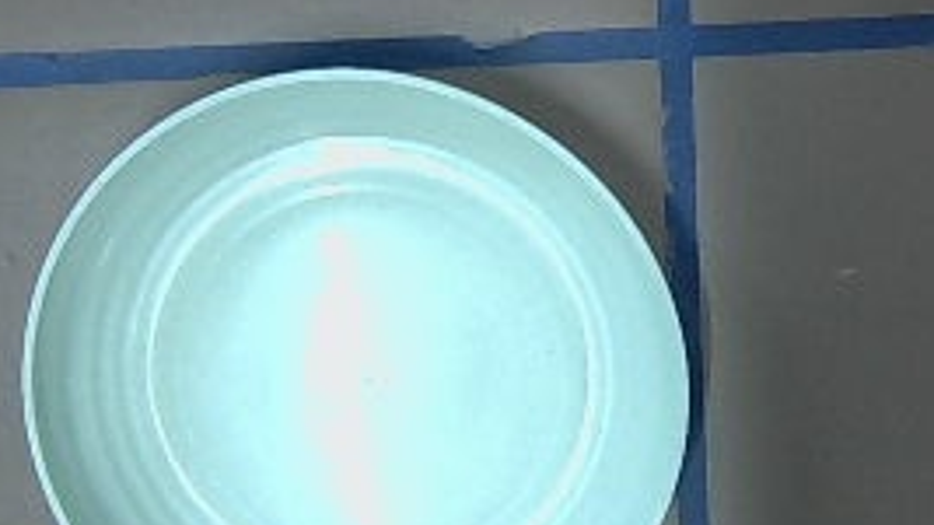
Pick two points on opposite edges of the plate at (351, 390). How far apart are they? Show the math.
Actual size ~ 19.9 cm
Edges: (50, 256), (666, 514)
Apparent size = sqrt((666 - 50)**2 + (514 - 256)**2) = 668 px
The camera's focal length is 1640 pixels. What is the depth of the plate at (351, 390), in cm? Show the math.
Depth = focal length * actual size / apparent size = 1640 * 19.9 / 668 = 48.9 cm
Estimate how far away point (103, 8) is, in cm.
49.1
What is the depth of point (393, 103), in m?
0.48
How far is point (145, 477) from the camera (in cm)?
50.6
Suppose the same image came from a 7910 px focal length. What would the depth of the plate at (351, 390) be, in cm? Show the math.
Depth = focal length * actual size / apparent size = 7910 * 19.9 / 668 = 235.6 cm
